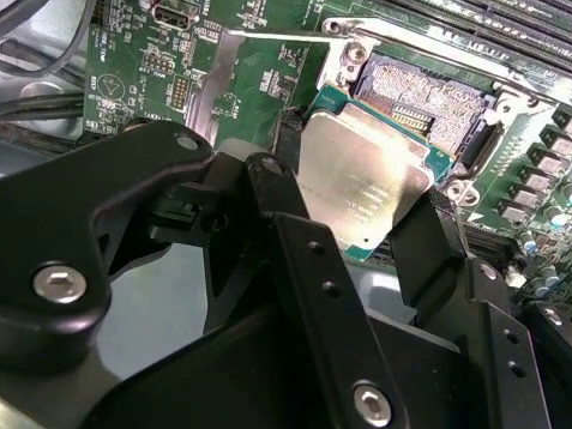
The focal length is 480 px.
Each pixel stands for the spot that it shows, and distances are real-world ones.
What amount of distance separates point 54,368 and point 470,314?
79 mm

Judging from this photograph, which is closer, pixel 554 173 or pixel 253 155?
pixel 253 155

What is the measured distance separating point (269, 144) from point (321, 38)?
2.61 inches

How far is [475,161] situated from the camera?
219 millimetres

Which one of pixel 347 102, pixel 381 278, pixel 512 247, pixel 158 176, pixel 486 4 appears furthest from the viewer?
pixel 381 278

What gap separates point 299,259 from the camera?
8.4 centimetres

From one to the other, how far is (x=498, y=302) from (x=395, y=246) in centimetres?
5.0

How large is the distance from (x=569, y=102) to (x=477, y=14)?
2.39 inches

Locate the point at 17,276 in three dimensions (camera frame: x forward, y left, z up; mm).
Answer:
(67, 36, -8)

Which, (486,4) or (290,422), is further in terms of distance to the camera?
(486,4)

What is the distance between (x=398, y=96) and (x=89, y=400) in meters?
0.174

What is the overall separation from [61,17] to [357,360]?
210 millimetres

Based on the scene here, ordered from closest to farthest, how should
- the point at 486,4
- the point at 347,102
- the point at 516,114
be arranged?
1. the point at 347,102
2. the point at 486,4
3. the point at 516,114

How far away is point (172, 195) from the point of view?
107 mm

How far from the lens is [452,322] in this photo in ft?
0.345

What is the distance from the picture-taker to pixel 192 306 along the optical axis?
0.714 feet

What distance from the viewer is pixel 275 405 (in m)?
0.068

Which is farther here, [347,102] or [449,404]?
[347,102]

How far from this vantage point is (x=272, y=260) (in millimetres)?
88

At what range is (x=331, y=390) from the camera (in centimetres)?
6.4

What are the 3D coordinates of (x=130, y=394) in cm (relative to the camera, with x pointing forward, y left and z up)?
(6.3, 2.0, -2.3)

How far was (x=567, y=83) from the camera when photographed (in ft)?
0.630

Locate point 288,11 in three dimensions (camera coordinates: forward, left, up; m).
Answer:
(0.188, -0.001, 0.082)
